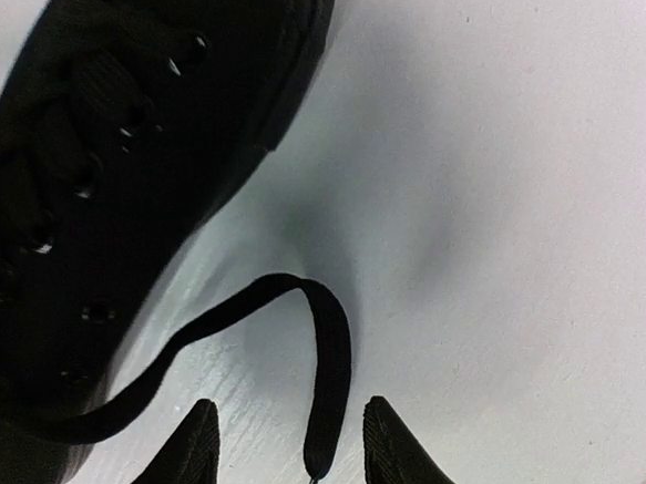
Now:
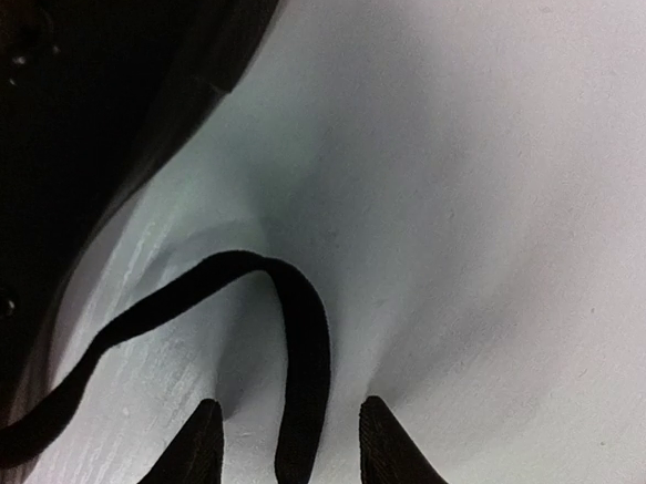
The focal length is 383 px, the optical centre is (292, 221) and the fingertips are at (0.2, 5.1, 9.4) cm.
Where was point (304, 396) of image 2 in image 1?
[328, 393]
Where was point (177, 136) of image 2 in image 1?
[236, 185]
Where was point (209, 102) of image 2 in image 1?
[260, 159]
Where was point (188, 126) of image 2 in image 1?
[244, 177]
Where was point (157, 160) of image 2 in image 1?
[219, 203]
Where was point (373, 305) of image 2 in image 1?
[387, 316]
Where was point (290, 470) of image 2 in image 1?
[316, 455]
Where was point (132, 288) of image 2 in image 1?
[191, 303]
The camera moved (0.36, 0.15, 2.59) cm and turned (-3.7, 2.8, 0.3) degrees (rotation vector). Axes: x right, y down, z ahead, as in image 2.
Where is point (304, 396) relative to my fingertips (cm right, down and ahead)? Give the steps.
Match in image 1: (328, 393)
Lens distortion: too large to triangulate
Depth by eye ≈ 9.5 cm
Right of the camera ≈ 0.3 cm
Down from the camera ≈ 4.7 cm
Offset = (right, down, depth) − fingertips = (0.3, 4.7, 9.5) − (0.2, 5.1, 9.4) = (0.1, -0.4, 0.1) cm
Between the fingers? yes
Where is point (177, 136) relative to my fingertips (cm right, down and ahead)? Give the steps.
Match in image 1: (236, 185)
Lens distortion: too large to triangulate
Depth by eye ≈ 7.9 cm
Right of the camera = (x − centre x) × depth / focal length = (177 − 292) × 7.9 / 383 = -2.4 cm
Down from the camera = (y − centre y) × depth / focal length = (136 − 221) × 7.9 / 383 = -1.8 cm
Offset = (right, down, depth) − fingertips = (-2.4, -1.8, 7.9) − (0.2, 5.1, 9.4) = (-2.6, -6.9, -1.5) cm
Between the fingers? no
